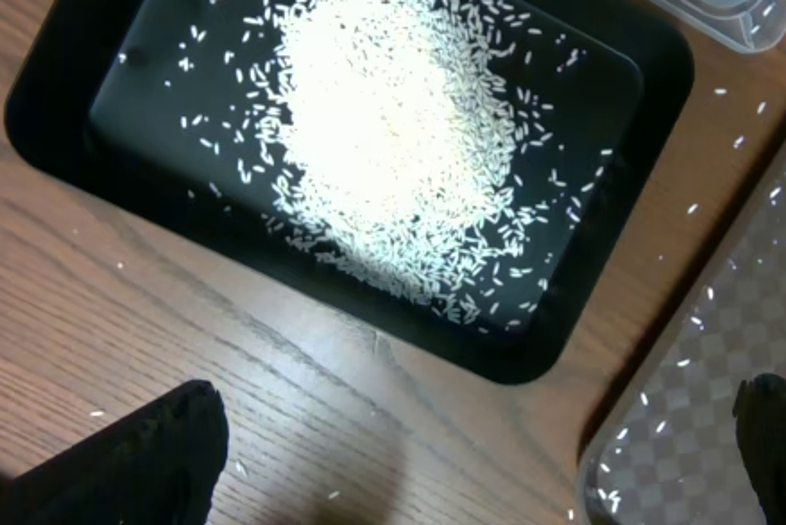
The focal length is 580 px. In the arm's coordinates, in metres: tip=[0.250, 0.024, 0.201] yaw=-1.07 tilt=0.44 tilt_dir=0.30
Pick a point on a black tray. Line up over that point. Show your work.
Black tray: at (92, 106)
Where the gripper would land: (437, 260)
Gap right in the image ≈ -0.172 m
Gap up in the image ≈ 0.076 m
Image right, in the arm's axes = (cos(yaw), sin(yaw)) = (cos(-1.07), sin(-1.07)) = (0.480, -0.877)
Image up, in the arm's axes = (-sin(yaw), cos(yaw)) = (0.877, 0.480)
Move = gap right × image right + gap up × image up = -0.172 × (0.480, -0.877) + 0.076 × (0.877, 0.480) = (-0.016, 0.187) m
Goal = tip + move = (0.250, 0.024) + (-0.016, 0.187) = (0.234, 0.211) m
Distance to move = √((-0.016)² + 0.187²) = 0.188 m
Lined up before the move (within 0.02 m)? 0.188 ≥ 0.02, so no
